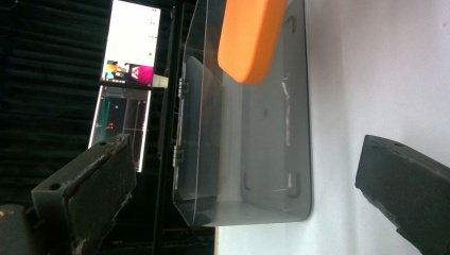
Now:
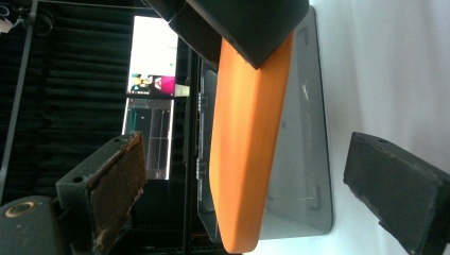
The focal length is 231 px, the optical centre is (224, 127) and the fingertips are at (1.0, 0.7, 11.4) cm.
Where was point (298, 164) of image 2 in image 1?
[279, 151]
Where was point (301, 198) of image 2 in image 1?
[280, 187]
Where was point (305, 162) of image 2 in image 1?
[286, 149]
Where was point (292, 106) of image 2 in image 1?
[274, 98]
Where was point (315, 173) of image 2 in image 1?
[295, 161]
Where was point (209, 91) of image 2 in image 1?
[191, 78]
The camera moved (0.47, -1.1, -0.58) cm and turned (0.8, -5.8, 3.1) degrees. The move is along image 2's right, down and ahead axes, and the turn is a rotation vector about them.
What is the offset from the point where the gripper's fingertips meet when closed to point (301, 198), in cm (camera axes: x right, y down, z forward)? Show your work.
Same point in image 1: (280, 187)
Lens distortion: small
With the camera's turn undone = (280, 187) rotated by (-0.8, 5.8, -3.1) degrees = (309, 189)
Shift in y = 189 - 198 = -9 px, too small to triangulate
Depth ~ 18.9 cm
Right of the camera = (x - centre x) * depth / focal length = (301 - 224) * 18.9 / 231 = 6.3 cm
Down from the camera = (y - centre y) * depth / focal length = (198 - 127) * 18.9 / 231 = 5.8 cm
Offset = (right, down, depth) - fingertips = (6.3, 5.8, 18.9) - (1.0, 0.7, 11.4) = (5.3, 5.1, 7.5) cm
Would closing now pinch that exact spot? no
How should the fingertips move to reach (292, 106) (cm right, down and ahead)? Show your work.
Same point in image 1: (274, 98)
Lens distortion: small
With the camera's turn undone = (274, 98) rotated by (-0.8, 5.8, -3.1) degrees = (297, 97)
Shift in y = 97 - 106 = -9 px, too small to triangulate
Depth ~ 24.4 cm
Right of the camera = (x - centre x) * depth / focal length = (292 - 224) * 24.4 / 231 = 7.2 cm
Down from the camera = (y - centre y) * depth / focal length = (106 - 127) * 24.4 / 231 = -2.2 cm
Offset = (right, down, depth) - fingertips = (7.2, -2.2, 24.4) - (1.0, 0.7, 11.4) = (6.2, -2.9, 13.0) cm
Would closing now pinch that exact spot? no
